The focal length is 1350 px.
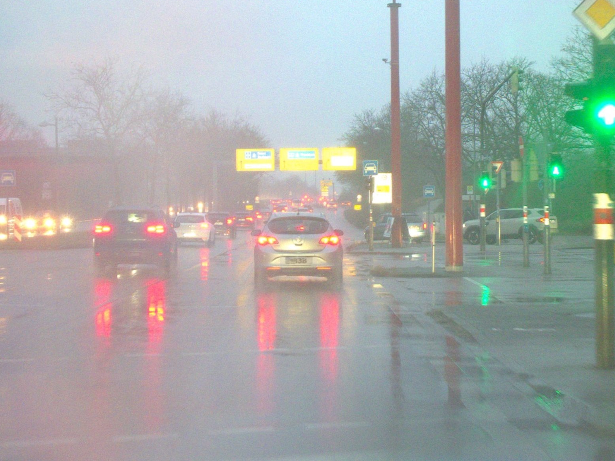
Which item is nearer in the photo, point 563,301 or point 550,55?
point 563,301

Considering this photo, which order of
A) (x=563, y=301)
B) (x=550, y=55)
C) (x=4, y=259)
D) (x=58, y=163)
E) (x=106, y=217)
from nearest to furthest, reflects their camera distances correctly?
1. (x=563, y=301)
2. (x=550, y=55)
3. (x=106, y=217)
4. (x=4, y=259)
5. (x=58, y=163)

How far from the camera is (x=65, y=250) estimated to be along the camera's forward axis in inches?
2033

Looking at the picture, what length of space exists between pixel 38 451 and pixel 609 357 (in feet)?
13.1

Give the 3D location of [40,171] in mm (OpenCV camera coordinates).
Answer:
(-10169, -2227, 51591)

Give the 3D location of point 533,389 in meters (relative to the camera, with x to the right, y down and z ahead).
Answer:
(1.60, 1.12, 9.55)

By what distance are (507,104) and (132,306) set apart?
2007 cm

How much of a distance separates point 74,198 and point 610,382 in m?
43.7

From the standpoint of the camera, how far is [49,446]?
8.73 metres

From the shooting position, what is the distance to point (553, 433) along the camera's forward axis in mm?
9523

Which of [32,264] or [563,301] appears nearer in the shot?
[563,301]

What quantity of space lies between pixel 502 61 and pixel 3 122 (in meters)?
34.3

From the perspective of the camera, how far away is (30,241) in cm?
5152

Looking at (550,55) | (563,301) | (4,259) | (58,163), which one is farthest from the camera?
(58,163)

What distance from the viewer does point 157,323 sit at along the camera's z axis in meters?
31.7

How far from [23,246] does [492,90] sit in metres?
34.2

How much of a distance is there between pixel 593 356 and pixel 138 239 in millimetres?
23245

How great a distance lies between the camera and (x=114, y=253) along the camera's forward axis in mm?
31933

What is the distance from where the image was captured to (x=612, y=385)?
9.44 meters

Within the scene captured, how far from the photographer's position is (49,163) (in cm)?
5154

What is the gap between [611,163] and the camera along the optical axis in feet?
31.4

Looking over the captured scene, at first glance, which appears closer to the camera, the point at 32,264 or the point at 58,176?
the point at 32,264

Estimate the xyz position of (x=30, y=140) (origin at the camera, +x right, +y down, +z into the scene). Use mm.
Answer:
(-9227, -2991, 45234)
